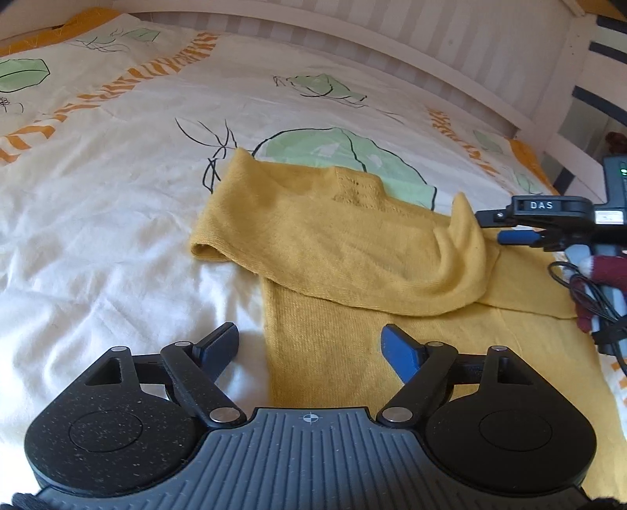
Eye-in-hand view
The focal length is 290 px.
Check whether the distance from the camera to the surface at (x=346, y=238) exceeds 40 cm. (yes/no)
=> No.
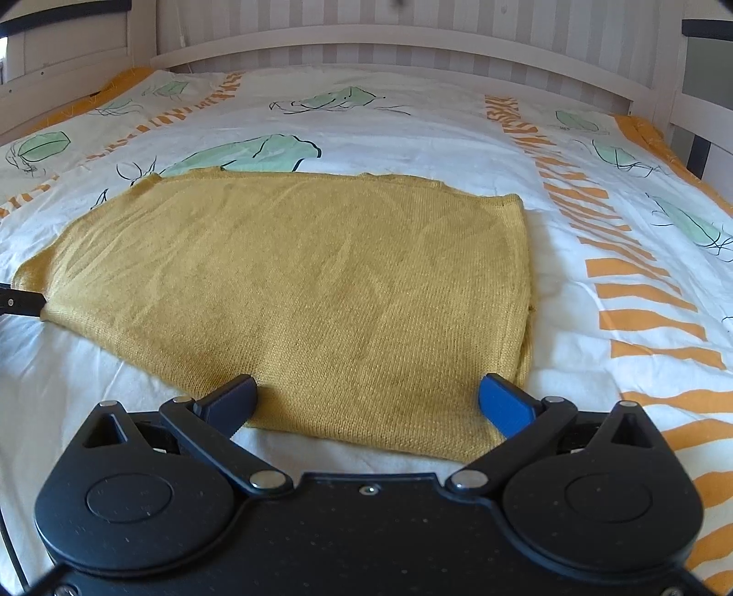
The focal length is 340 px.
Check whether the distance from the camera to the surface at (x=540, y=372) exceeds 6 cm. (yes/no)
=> Yes.
